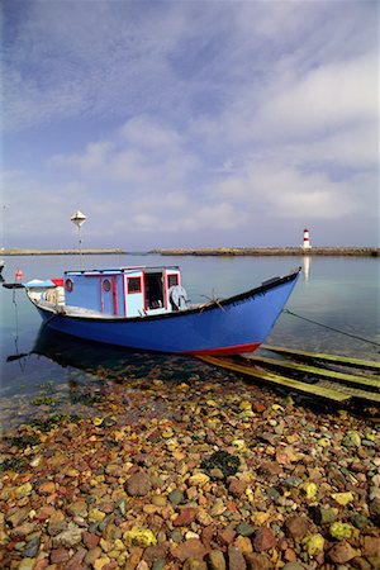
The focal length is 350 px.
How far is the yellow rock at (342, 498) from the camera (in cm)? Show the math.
Edge pixels: (331, 498), (353, 496)
Actual size: about 36.0 cm
Size in pixels = sqrt((353 - 331)^2 + (498 - 496)^2) = 22 px
Distance = focal length * actual size / size in pixels = 350 * 36.0 / 22 = 572.7 cm
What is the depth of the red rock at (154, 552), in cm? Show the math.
Edge pixels: (143, 556), (166, 549)
Actual size: about 34.6 cm
Size in pixels = sqrt((166 - 143)^2 + (556 - 549)^2) = 24 px
Distance = focal length * actual size / size in pixels = 350 * 34.6 / 24 = 504.6 cm
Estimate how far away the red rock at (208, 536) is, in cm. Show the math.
Edge pixels: (210, 525), (205, 547)
Actual size: about 33.4 cm
Size in pixels = sqrt((210 - 205)^2 + (547 - 525)^2) = 23 px
Distance = focal length * actual size / size in pixels = 350 * 33.4 / 23 = 508.3 cm
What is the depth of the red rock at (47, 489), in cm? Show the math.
Edge pixels: (37, 488), (55, 488)
Actual size: about 32.9 cm
Size in pixels = 55 - 37 = 18 px
Distance = focal length * actual size / size in pixels = 350 * 32.9 / 18 = 639.7 cm
